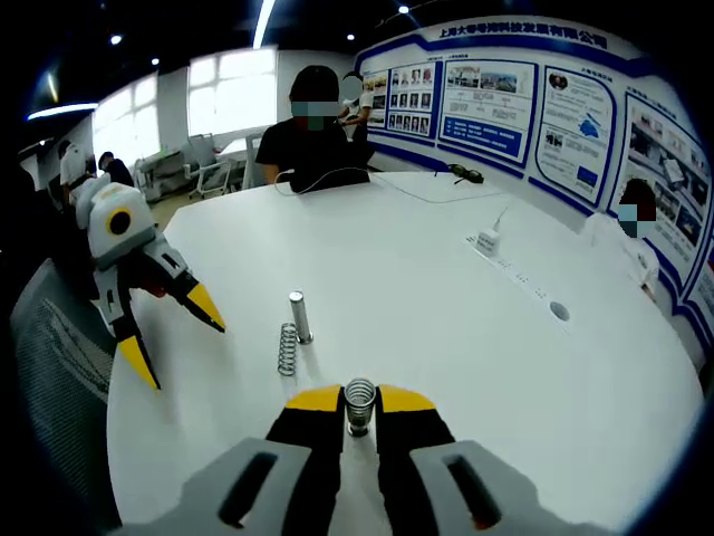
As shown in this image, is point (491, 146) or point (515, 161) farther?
point (491, 146)

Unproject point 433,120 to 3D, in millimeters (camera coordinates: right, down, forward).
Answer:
(881, -1901, 2303)

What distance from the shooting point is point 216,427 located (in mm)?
136

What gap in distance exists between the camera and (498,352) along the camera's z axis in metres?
0.210

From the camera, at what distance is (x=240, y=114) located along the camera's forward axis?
307.1cm

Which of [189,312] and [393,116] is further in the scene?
[393,116]

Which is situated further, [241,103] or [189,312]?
[241,103]

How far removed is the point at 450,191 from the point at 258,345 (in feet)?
2.177

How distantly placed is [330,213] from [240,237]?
0.182 m

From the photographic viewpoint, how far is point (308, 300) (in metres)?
0.262

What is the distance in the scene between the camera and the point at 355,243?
0.365 meters

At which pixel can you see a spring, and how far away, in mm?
(359,392), 114 mm

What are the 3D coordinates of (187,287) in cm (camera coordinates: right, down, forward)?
(-15.6, 1.0, 17.1)

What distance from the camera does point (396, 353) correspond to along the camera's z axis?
0.211 m

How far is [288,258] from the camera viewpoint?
1.071 ft

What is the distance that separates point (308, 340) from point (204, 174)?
2.255m

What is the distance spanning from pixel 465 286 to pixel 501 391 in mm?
155

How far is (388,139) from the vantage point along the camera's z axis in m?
3.256
